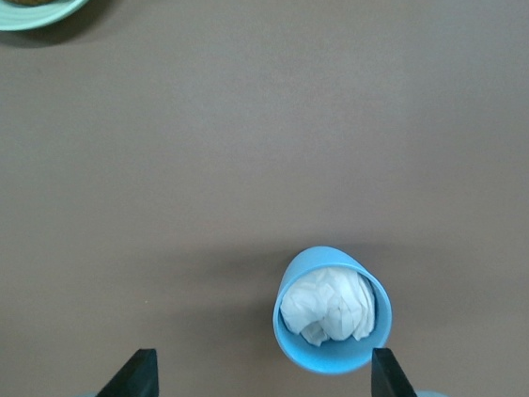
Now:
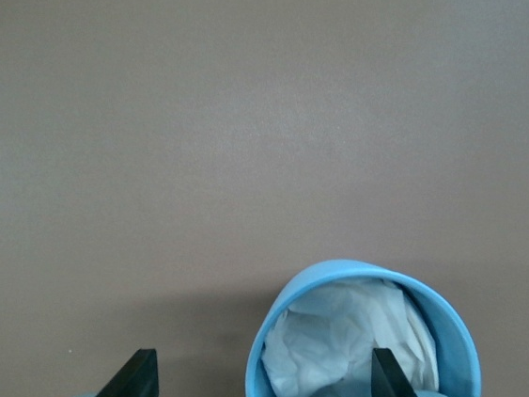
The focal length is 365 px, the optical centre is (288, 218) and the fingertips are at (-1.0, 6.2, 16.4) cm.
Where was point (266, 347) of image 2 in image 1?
[282, 301]
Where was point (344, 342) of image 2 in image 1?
[325, 297]
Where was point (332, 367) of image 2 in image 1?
[317, 311]
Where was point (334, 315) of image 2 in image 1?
[319, 282]
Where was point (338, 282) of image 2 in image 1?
[324, 266]
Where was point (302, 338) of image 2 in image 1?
[300, 295]
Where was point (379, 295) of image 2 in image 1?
[346, 273]
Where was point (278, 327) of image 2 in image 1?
[287, 289]
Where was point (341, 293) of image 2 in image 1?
[324, 270]
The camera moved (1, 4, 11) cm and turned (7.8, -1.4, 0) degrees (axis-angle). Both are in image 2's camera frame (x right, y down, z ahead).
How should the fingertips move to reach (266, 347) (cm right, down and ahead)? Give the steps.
Same point in image 1: (282, 301)
Lens distortion: small
With the camera's turn undone = (282, 301) rotated by (-7.8, 1.4, 0) degrees = (291, 355)
Shift in x = 291 − 266 = 25 px
Pixels from centre = 291 − 288 = 3 px
Depth = (focal length × move right − pixels from centre × move ahead) / shift = (365 × 1 − 3 × 11) / 25 = (365 − 33) / 25 = 332 / 25 = 13.3 cm
Right of the camera = (x − centre x) × depth / focal length = (266 − 288) × 13.3 / 365 = -0.8 cm
Down from the camera = (y − centre y) × depth / focal length = (347 − 218) × 13.3 / 365 = 4.7 cm
From the fingertips = (right, down, depth) − fingertips = (-0.8, 4.7, 13.3) − (-1.0, 6.2, 16.4) = (0.2, -1.5, -3.1) cm
Between the fingers? maybe
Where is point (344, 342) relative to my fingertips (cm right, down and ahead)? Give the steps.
Same point in image 1: (325, 297)
Lens distortion: small
With the camera's turn undone = (325, 297) rotated by (-7.8, 1.4, 0) degrees = (336, 351)
Shift in y = 351 − 342 = 9 px, too small to triangulate
Depth ≈ 15.0 cm
Right of the camera = (x − centre x) × depth / focal length = (344 − 288) × 15.0 / 365 = 2.3 cm
Down from the camera = (y − centre y) × depth / focal length = (342 − 218) × 15.0 / 365 = 5.1 cm
From the fingertips = (right, down, depth) − fingertips = (2.3, 5.1, 15.0) − (-1.0, 6.2, 16.4) = (3.3, -1.1, -1.4) cm
Between the fingers? maybe
